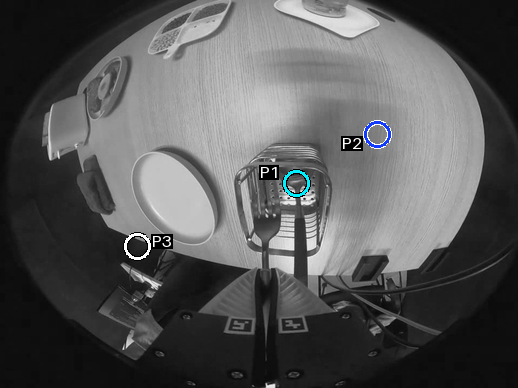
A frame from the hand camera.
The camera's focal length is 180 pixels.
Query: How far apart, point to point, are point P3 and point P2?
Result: approximately 1357 millimeters
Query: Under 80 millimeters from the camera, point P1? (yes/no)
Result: no
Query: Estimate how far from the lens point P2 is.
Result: approximately 172 millimeters
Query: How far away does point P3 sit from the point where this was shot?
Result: approximately 960 millimeters
